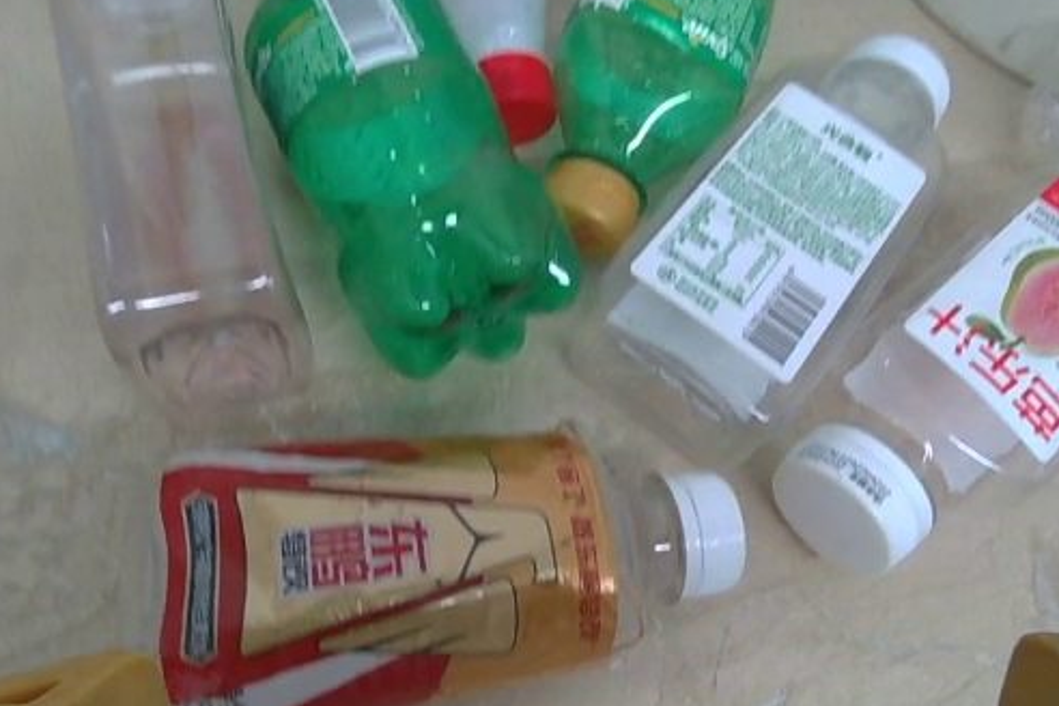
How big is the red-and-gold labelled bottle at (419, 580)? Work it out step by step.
True size ≈ 12.5 cm
Edges: (161, 597), (743, 560)
Size in the image = √((743 − 161)² + (597 − 560)²) = 583 px
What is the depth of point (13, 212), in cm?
24.2
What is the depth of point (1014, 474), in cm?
21.9
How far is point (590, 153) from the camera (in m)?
0.25
